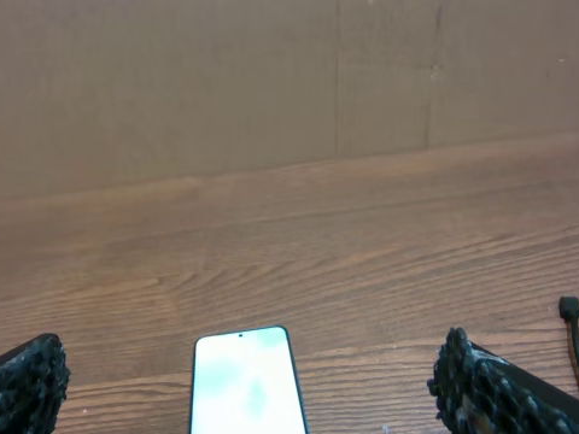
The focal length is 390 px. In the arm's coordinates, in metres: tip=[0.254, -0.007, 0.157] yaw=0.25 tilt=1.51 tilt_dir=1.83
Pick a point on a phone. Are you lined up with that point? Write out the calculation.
Phone: at (247, 398)
Where the gripper would land if it went straight down: below the picture
Error right in the picture: about -0.020 m
Error up in the picture: about 0.106 m
Picture right, in the arm's axes = (cos(yaw), sin(yaw)) = (cos(0.25), sin(0.25)) = (0.969, 0.247)
Picture up, in the arm's axes = (-sin(yaw), cos(yaw)) = (-0.247, 0.969)
Move = error right * picture right + error up * picture up = -0.020 * (0.969, 0.247) + 0.106 * (-0.247, 0.969) = (-0.046, 0.098) m
Goal = tip + move = (0.254, -0.007) + (-0.046, 0.098) = (0.208, 0.091) m
Distance to move = sqrt((-0.046)^2 + 0.098^2) = 0.108 m
Lined up (within 0.02 m)? 0.108 >= 0.02, so no
